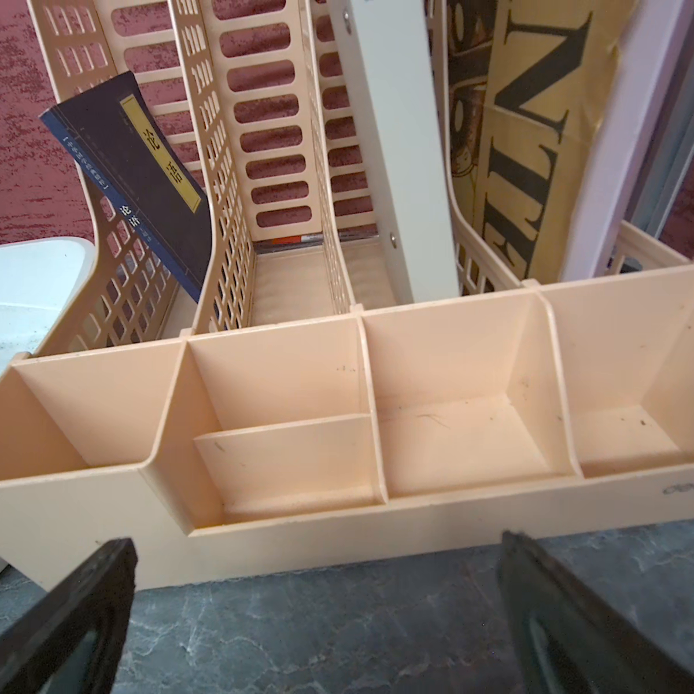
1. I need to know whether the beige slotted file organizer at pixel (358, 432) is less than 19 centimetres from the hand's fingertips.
yes
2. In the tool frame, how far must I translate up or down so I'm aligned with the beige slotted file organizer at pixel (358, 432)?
2.3 centimetres down
